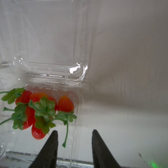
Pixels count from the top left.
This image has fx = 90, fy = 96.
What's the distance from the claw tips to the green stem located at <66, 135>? approx. 66 mm
